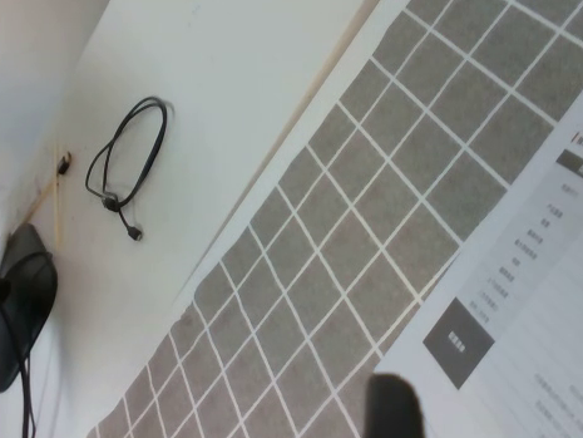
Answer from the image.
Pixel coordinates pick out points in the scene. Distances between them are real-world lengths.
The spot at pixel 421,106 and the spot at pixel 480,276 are 14.2 centimetres apart.
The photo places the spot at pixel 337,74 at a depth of 57.3 centimetres.
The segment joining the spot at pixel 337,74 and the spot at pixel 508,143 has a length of 19.4 centimetres.
